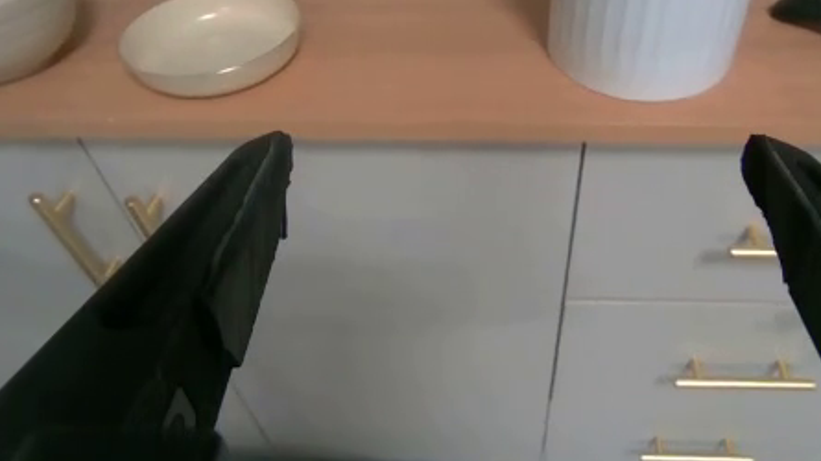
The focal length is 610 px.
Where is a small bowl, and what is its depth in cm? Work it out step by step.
Location: (207, 45)
Endpoints: (122, 57), (298, 27)
Apparent size = √((298 - 122)² + (57 - 27)²) = 179 px
True size ≈ 11.9 cm
Depth = focal length × true size / apparent size = 610 × 11.9 / 179 = 40.6 cm
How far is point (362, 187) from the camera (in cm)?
45.9
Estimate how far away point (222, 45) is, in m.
0.437
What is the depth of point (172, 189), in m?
0.470
